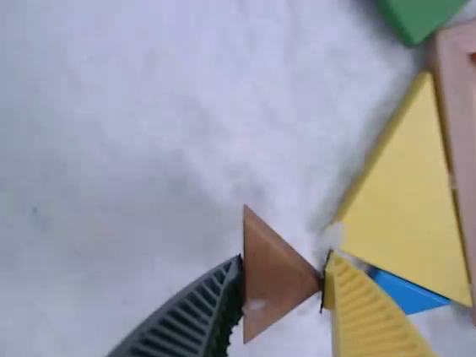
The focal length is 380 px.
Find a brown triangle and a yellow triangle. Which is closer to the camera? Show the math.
Brown triangle: at (266, 294), depth ≈ 11.7 cm
Yellow triangle: at (405, 220), depth ≈ 14.3 cm
Comparison: 11.7 < 14.3
Answer: brown triangle
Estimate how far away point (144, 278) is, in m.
0.163
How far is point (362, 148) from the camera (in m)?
0.143
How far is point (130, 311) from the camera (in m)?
0.168
